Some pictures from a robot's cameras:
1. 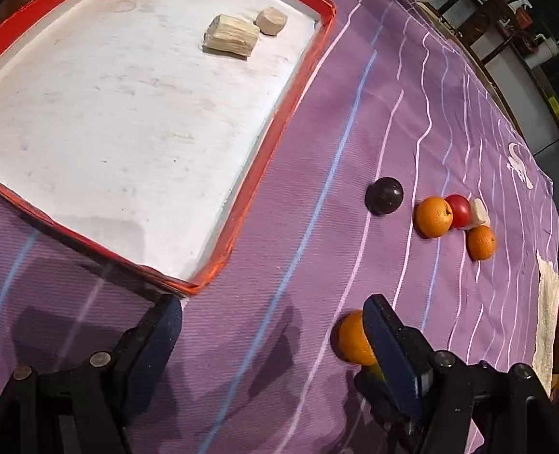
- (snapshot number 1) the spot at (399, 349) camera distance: 82mm
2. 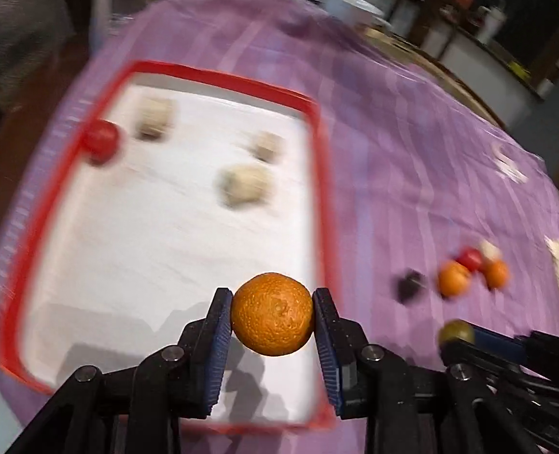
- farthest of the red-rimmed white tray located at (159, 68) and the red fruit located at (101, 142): the red-rimmed white tray
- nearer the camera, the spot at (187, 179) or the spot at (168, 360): the spot at (168, 360)
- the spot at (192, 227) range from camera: 210mm
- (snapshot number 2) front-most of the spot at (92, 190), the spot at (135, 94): the spot at (92, 190)
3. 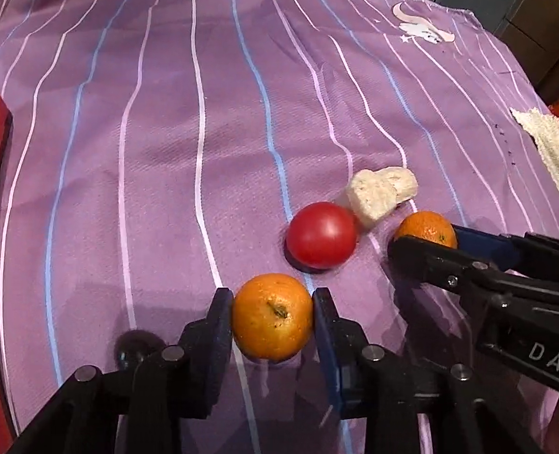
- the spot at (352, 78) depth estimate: 213mm
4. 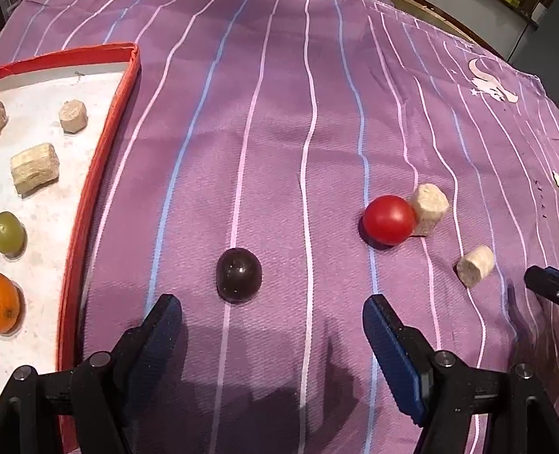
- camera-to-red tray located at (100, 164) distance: 153mm
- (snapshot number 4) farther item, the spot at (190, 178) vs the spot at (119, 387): the spot at (190, 178)
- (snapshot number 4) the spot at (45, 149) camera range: 148mm
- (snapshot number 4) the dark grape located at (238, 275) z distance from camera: 143mm
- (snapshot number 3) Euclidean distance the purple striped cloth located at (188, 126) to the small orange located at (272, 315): 117mm
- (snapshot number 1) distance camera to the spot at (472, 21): 952mm
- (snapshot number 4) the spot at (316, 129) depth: 213mm
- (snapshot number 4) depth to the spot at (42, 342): 120mm
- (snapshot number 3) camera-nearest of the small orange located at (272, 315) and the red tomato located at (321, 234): the small orange
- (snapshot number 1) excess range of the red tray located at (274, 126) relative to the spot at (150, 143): 30mm
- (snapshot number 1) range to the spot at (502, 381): 64mm
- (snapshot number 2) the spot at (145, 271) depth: 184mm
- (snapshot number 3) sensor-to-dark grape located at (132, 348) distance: 97mm
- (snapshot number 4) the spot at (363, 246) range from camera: 184mm
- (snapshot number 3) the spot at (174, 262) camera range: 134mm
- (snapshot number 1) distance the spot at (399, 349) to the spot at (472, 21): 1627mm
